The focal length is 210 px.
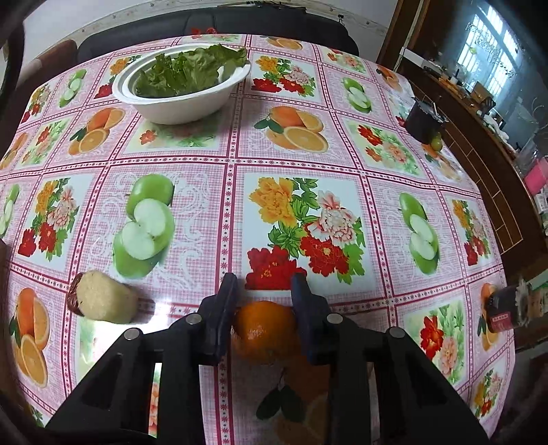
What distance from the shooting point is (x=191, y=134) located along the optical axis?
7.39 inches

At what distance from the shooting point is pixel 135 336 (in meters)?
0.063

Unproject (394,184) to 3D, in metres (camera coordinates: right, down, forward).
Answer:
(0.140, -0.043, 0.192)

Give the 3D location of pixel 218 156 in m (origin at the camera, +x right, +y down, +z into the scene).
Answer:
(-0.040, -0.060, 0.177)

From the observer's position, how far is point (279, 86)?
249 mm

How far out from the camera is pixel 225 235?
0.145 meters

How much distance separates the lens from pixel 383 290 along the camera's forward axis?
5.46 inches

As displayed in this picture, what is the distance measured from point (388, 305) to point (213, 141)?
207mm

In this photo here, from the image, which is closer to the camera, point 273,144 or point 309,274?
point 309,274

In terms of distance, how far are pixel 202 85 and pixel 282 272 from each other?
19.2cm

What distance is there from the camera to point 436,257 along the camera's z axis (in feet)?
0.516

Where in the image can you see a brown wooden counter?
(480, 164)

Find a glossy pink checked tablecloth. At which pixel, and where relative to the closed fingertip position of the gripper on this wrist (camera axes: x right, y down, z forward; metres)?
[233, 164], offset (-0.026, -0.086, 0.044)

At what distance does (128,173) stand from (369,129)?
293 millimetres

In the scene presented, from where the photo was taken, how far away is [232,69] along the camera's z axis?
0.580 feet

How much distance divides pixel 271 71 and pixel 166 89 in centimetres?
17.2

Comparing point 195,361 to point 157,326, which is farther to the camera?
point 157,326

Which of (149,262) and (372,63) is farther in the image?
(372,63)

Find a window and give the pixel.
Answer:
[493,47]

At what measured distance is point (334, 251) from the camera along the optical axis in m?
0.150
